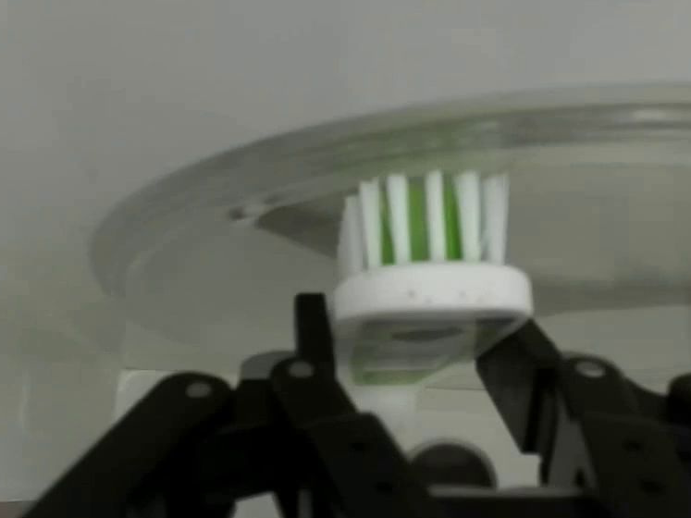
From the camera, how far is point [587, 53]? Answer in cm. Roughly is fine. Approx. 11 cm.
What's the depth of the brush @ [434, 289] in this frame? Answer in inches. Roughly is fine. Approx. 5 in.
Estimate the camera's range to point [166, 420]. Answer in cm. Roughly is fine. Approx. 11 cm.
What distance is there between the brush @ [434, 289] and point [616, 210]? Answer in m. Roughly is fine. Approx. 0.06 m.
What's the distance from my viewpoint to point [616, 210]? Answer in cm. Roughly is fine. Approx. 17 cm.
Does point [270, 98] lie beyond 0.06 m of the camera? Yes.
